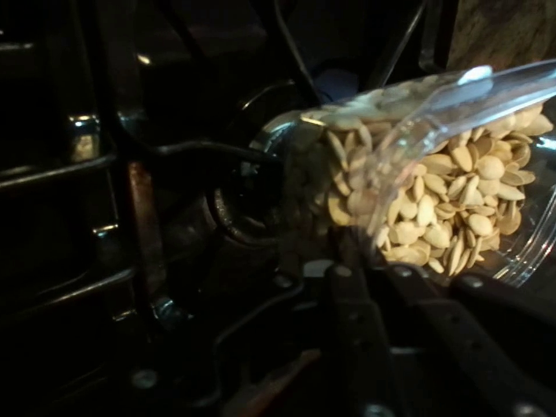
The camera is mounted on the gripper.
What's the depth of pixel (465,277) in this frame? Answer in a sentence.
In this image, the depth of pixel (465,277) is roughly 4.8 inches.
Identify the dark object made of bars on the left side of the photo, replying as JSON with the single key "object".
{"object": "stove grate"}
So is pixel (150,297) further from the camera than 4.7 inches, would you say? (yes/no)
Yes
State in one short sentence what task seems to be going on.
A gripper seems to be handling a clear container of seeds over a stove.
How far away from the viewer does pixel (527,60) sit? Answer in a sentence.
Measured from the camera, pixel (527,60) is 18.1 inches away.
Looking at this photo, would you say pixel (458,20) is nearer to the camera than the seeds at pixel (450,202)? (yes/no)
No
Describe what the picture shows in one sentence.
A clear plastic container of pale seeds, which look like pumpkin seeds, lies tilted over a dark stovetop with black grates, with dark gripper parts at the bottom of the view.
